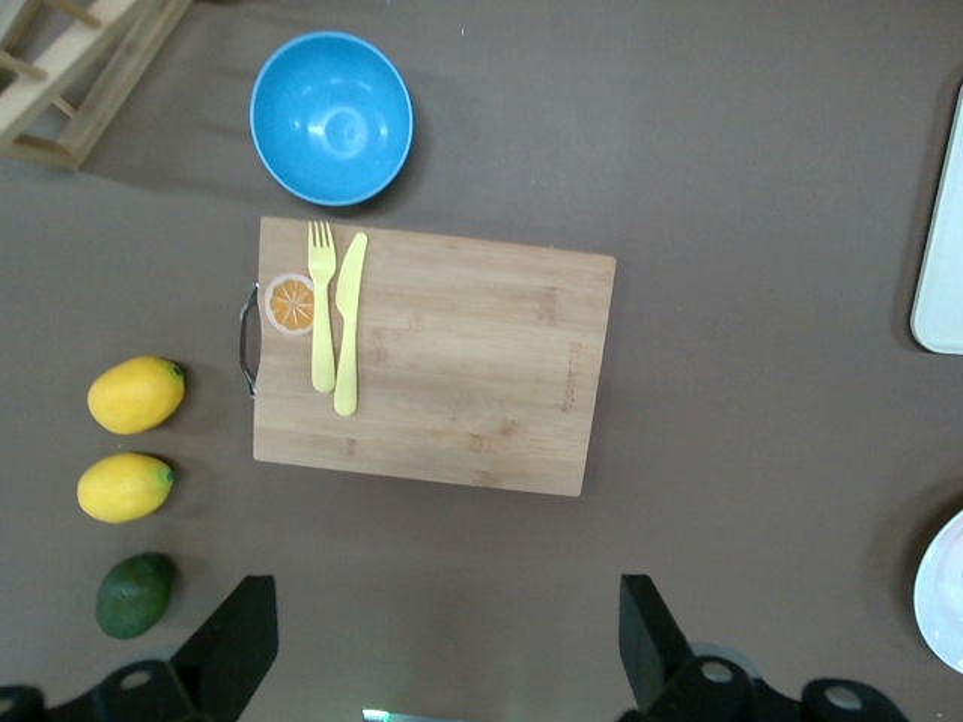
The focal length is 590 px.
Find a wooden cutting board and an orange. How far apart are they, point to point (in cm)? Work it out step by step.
Wooden cutting board: pixel (483, 331), depth ≈ 55.1 cm
Orange: pixel (289, 297), depth ≈ 53.7 cm
Difference in the image plane ≈ 18.2 cm
Depth difference = 55.1 − 53.7 = 1.4 cm
Distance = √(difference in the image plane² + depth difference²) = √(18.2² + 1.4²) = 18.3 cm
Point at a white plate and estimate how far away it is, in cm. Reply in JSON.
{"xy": [938, 594], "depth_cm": 59.7}
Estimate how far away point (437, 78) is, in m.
0.52
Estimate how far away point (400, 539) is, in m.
0.60
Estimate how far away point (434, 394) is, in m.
0.56
